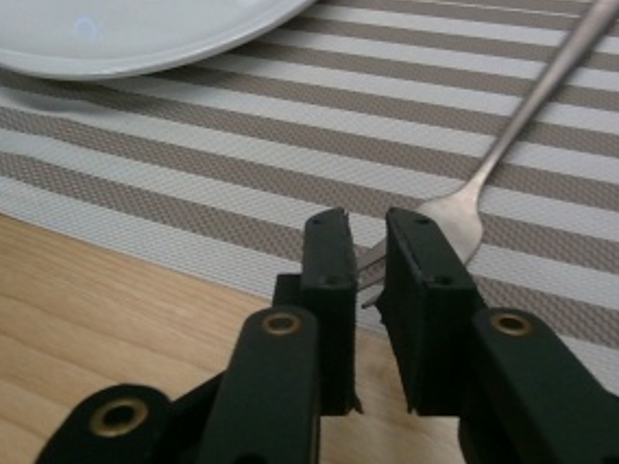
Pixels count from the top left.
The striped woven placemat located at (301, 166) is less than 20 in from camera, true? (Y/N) Y.
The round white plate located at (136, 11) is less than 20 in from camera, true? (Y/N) Y.
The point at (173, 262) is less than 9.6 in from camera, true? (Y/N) Y.
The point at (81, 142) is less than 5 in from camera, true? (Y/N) N.
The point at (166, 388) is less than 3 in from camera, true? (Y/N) N.
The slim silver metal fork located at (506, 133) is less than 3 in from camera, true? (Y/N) N.
